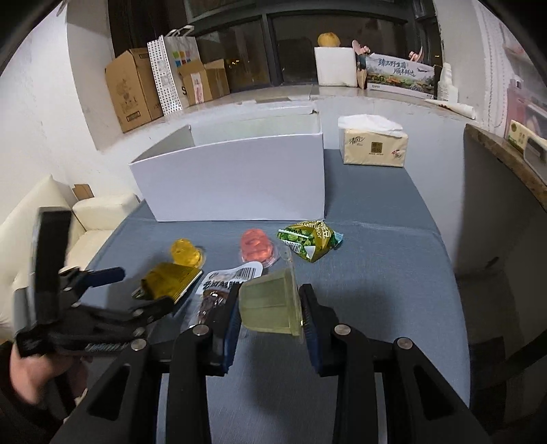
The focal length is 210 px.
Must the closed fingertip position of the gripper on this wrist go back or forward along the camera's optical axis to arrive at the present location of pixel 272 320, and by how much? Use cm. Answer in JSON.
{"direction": "back", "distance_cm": 2.6}

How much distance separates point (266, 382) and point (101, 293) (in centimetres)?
26.7

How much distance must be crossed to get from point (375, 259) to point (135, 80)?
1.035 metres

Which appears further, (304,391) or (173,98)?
(173,98)

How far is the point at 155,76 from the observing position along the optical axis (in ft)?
2.035

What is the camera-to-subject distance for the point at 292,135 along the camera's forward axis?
201 millimetres

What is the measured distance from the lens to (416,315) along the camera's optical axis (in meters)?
0.159

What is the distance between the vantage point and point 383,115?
40.8 centimetres

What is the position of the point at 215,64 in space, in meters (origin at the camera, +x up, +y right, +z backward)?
(0.874, -0.273, -0.775)

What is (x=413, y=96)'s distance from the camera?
0.516 metres

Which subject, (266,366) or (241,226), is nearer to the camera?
(266,366)

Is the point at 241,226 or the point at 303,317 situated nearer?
the point at 303,317

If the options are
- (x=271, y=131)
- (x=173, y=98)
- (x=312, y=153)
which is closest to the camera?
(x=312, y=153)

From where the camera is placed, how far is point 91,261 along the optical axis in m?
0.291

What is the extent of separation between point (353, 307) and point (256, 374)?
0.356 feet

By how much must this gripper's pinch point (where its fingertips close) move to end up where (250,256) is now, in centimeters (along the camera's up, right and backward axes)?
(1.3, -2.3, -11.0)

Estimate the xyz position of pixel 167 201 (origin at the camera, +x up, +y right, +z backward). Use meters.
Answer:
(0.054, -0.159, -0.299)

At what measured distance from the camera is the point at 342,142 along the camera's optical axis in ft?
1.228

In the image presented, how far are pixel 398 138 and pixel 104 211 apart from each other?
112.6 cm

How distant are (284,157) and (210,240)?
0.146m

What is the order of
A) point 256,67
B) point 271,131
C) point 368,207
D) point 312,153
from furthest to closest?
point 256,67
point 271,131
point 368,207
point 312,153

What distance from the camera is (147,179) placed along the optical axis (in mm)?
272

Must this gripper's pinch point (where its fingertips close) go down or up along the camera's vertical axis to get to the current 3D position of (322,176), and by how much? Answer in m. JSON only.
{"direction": "up", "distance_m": 0.106}

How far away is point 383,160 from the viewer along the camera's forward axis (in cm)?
35.9

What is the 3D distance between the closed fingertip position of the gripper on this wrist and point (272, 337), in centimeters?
7.1

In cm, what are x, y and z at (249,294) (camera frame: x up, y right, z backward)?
(-3.3, -1.2, -11.7)

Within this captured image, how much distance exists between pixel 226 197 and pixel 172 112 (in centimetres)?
77.7
